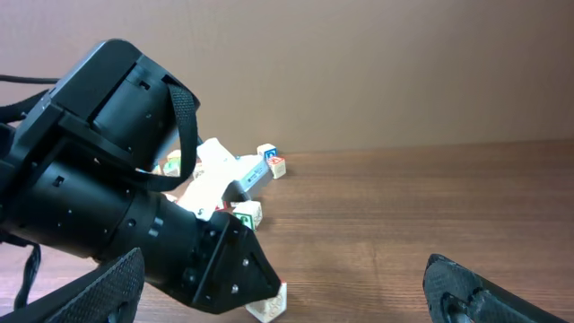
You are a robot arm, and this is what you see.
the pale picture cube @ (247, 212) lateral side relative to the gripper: left
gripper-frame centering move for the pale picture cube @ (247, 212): left 5.2 cm and down 16.0 cm
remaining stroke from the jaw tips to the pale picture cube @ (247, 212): 26.4 cm
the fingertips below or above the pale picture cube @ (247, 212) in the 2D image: below
